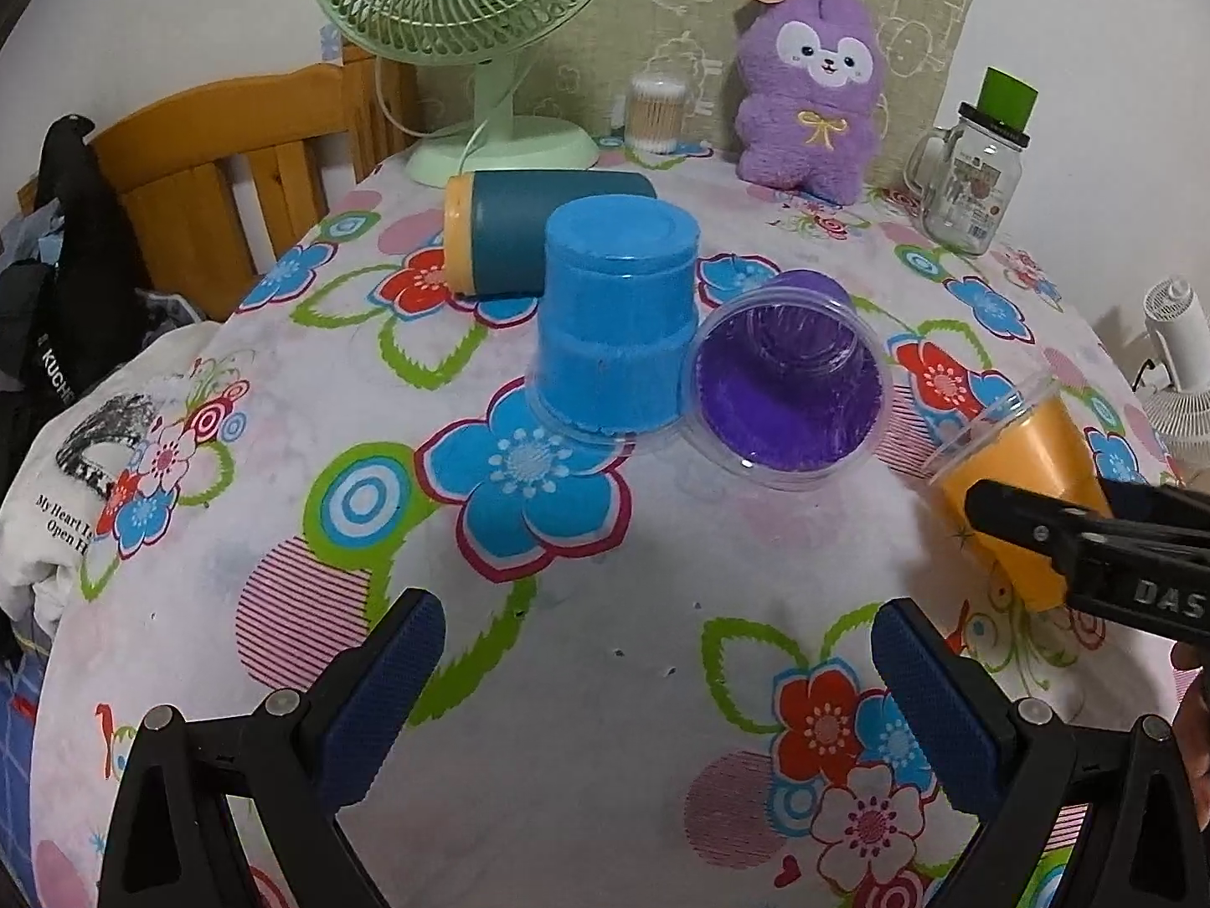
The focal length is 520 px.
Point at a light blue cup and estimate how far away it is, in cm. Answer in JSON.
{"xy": [619, 298], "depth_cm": 16.2}
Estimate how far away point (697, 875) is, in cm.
10.8
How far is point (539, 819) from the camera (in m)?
0.12
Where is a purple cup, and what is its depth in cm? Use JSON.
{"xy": [786, 385], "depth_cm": 21.6}
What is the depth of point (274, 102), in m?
0.36
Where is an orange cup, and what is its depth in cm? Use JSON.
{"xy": [1024, 441], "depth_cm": 15.4}
